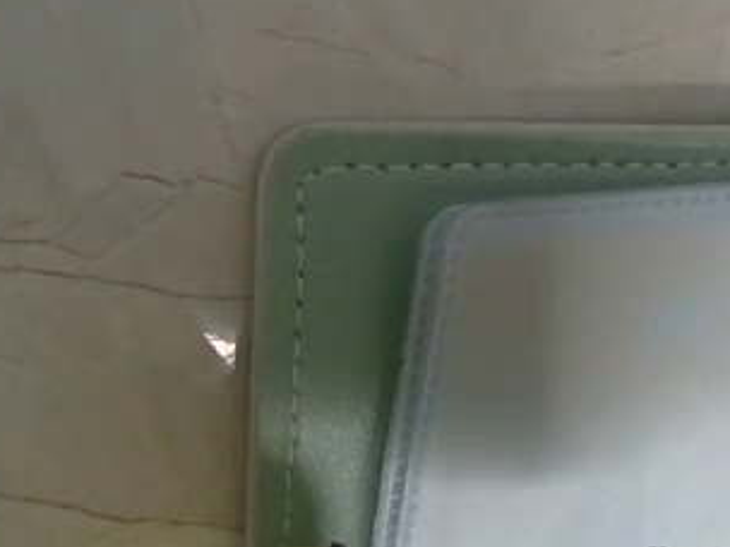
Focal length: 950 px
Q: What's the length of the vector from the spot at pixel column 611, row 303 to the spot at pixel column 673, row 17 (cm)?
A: 2.9 centimetres
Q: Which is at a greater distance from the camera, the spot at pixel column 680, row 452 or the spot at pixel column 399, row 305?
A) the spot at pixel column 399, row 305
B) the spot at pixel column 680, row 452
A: B
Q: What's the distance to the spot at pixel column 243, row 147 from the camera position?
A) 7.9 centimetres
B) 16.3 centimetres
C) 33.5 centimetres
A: A
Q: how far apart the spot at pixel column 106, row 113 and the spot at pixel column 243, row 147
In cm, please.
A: 1.1 centimetres
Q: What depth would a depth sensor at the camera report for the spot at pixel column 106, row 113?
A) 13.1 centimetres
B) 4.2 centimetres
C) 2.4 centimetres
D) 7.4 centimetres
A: D
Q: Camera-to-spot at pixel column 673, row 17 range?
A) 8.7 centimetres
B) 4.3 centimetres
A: A
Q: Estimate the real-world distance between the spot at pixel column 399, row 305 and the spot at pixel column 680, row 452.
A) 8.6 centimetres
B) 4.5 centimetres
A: B
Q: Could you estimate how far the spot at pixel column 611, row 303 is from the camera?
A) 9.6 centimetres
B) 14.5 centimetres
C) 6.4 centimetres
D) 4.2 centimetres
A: A
